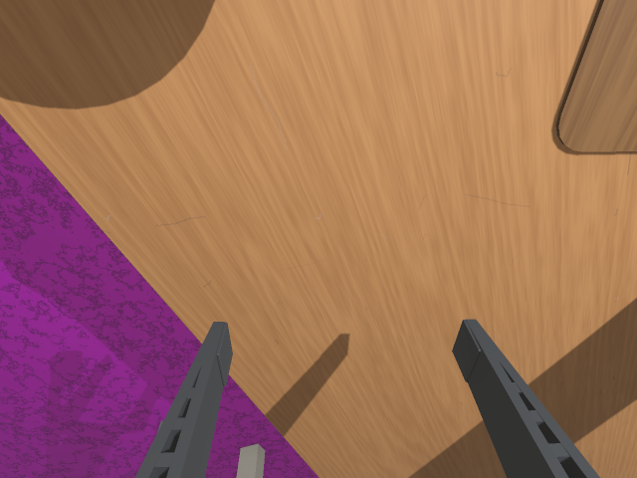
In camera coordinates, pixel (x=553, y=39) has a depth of 12 cm.
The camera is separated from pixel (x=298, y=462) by 189 cm.
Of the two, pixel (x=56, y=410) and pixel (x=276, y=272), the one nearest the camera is pixel (x=276, y=272).
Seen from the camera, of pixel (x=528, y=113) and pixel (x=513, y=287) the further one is pixel (x=513, y=287).
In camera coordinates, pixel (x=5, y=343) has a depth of 129 cm.
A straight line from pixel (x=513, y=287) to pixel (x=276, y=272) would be 13 cm long.
